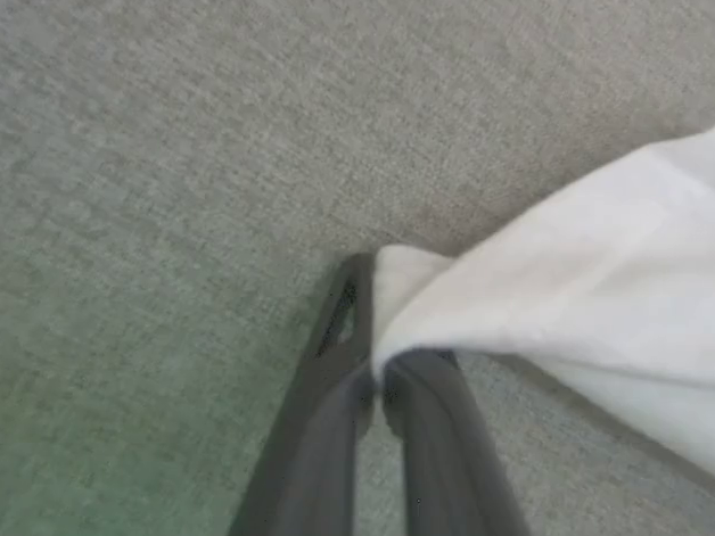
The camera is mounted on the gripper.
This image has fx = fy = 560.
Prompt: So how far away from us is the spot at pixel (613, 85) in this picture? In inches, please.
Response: ~5.1 inches

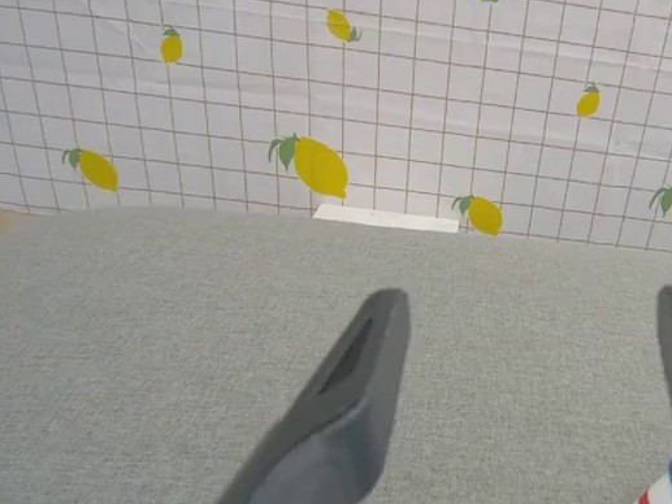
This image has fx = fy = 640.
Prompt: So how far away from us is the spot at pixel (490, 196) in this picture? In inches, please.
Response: ~37.7 inches

